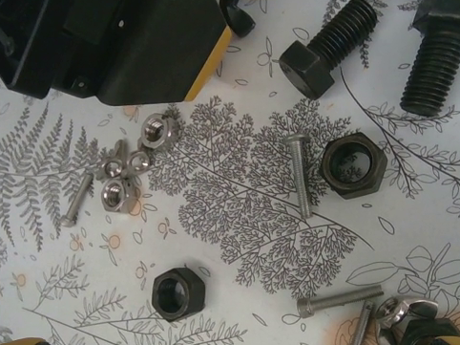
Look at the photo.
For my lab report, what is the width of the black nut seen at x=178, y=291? 28 mm.
